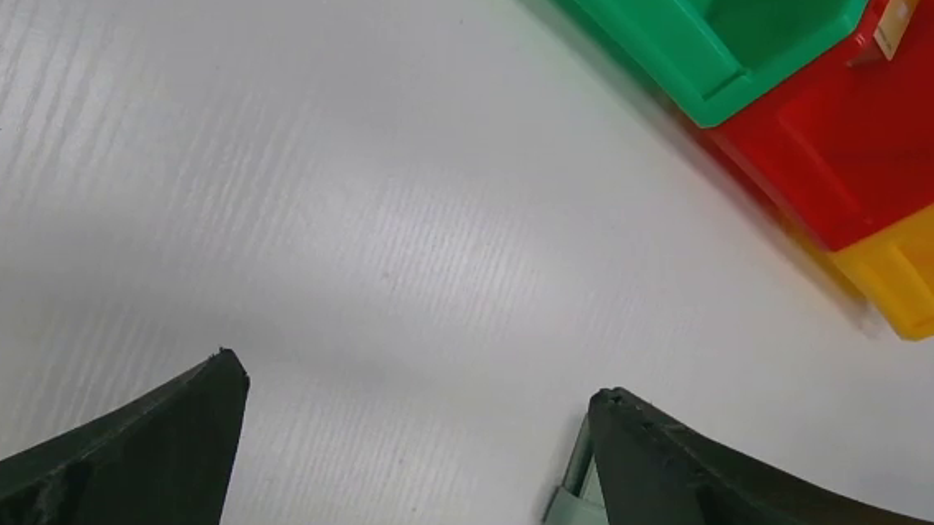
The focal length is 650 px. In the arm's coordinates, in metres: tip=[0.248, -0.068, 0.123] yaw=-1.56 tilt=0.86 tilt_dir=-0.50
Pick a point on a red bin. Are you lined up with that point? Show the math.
Red bin: at (852, 145)
Where the gripper would land if lowered straight down: (280, 331)
Offset right in the image ≈ 0.323 m
Offset up in the image ≈ 0.084 m
Image right, in the arm's axes = (cos(yaw), sin(yaw)) = (cos(-1.56), sin(-1.56)) = (0.011, -1.000)
Image up, in the arm's axes = (-sin(yaw), cos(yaw)) = (1.000, 0.011)
Move = offset right × image right + offset up × image up = 0.323 × (0.011, -1.000) + 0.084 × (1.000, 0.011) = (0.088, -0.322) m
New position = tip + move = (0.248, -0.068) + (0.088, -0.322) = (0.336, -0.390) m
Length of the move = √(0.088² + (-0.322)²) = 0.334 m
Lined up (within 0.02 m)? 0.334 ≥ 0.02, so no
